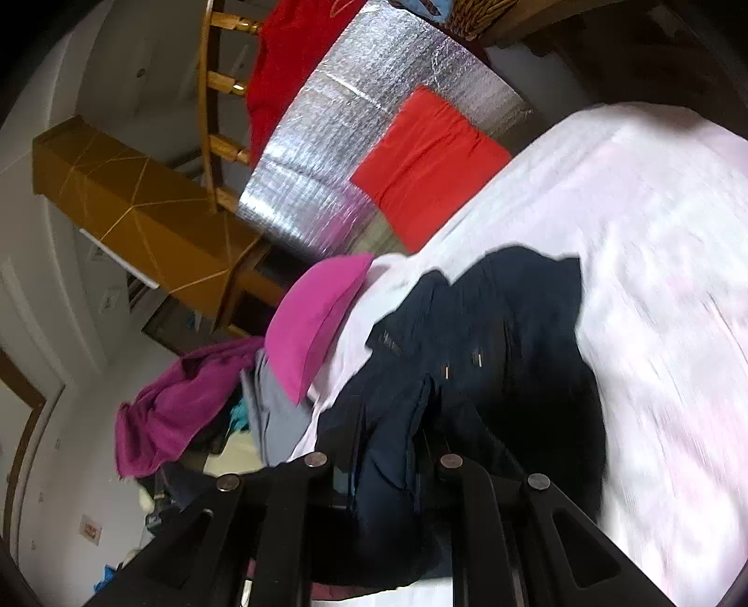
with the magenta garment at (x=154, y=428) as reference, is the pink pillow at (x=307, y=319) up or down in the image Answer: Up.
Which way across the photo must the magenta garment at (x=154, y=428) be dragged so that it reaches the red pillow at (x=429, y=163)? Answer right or left. Answer: Right.
If the robot picked up the magenta garment at (x=154, y=428), which way would it have to carry it in the image to reach the red pillow at (x=429, y=163), down or up? Answer: Up.
